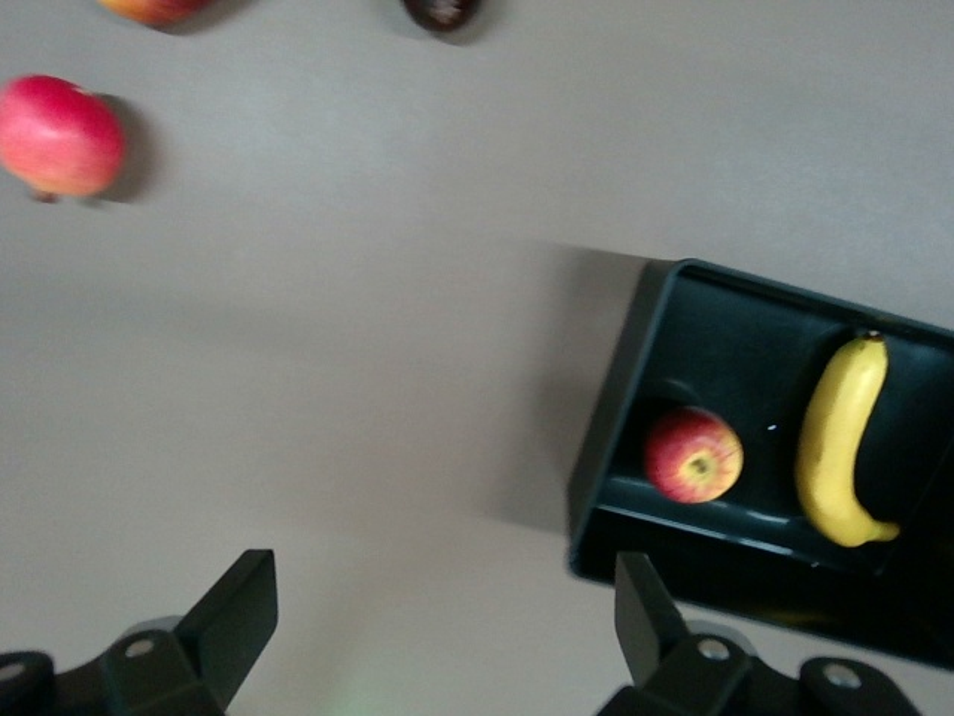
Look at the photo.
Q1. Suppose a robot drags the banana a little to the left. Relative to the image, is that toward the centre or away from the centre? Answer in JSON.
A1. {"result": "toward the centre"}

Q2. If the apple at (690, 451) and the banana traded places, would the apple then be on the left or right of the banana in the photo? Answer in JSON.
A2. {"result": "right"}

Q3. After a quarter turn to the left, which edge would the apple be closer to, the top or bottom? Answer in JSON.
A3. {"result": "top"}

